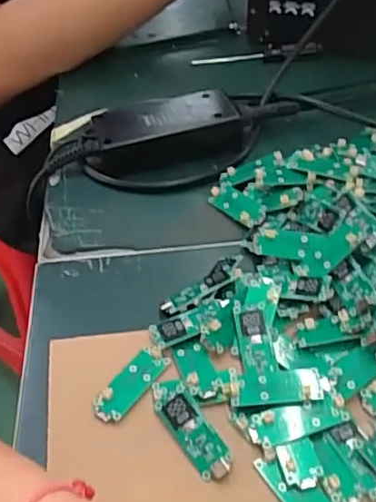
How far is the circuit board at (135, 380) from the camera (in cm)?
33.1
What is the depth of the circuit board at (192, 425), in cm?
31.0
